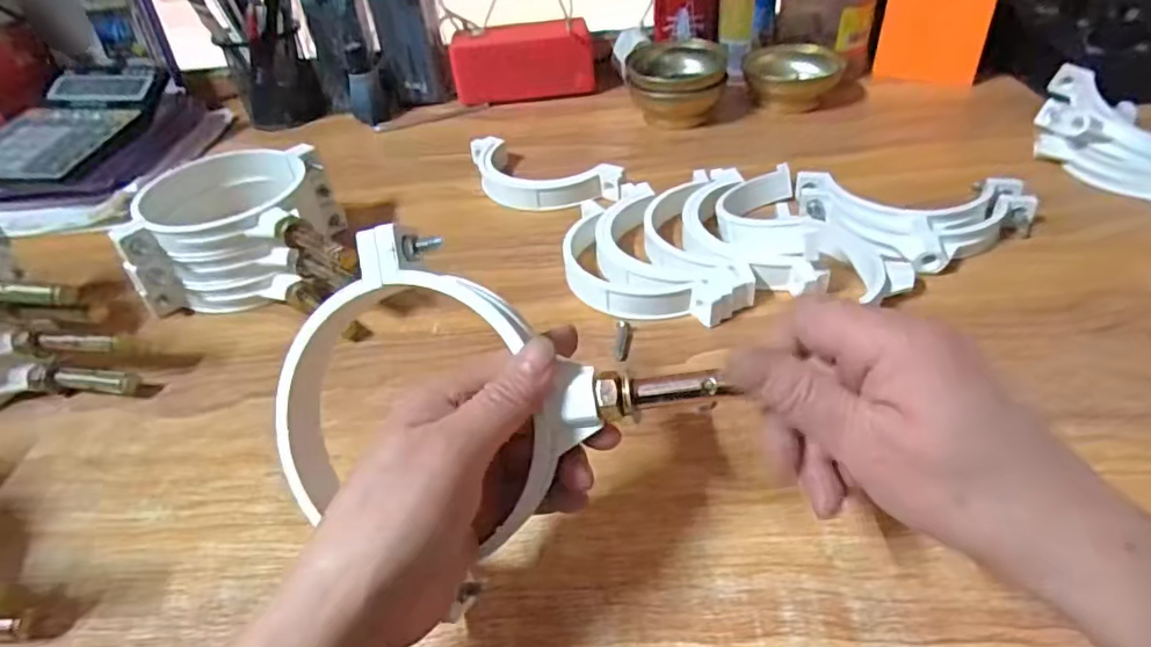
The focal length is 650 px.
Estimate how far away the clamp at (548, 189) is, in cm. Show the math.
Endpoints: (472, 162), (619, 197)
Physical size ~ 12.8 cm
Apparent size = sqrt((619 - 472)**2 + (197 - 162)**2) = 151 px
Depth = focal length * physical size / apparent size = 650 * 12.8 / 151 = 55.1 cm
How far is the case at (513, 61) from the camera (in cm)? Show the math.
Endpoints: (450, 69), (594, 53)
Physical size ~ 15.7 cm
Apparent size = sqrt((594 - 450)**2 + (69 - 53)**2) = 145 px
Depth = focal length * physical size / apparent size = 650 * 15.7 / 145 = 70.4 cm
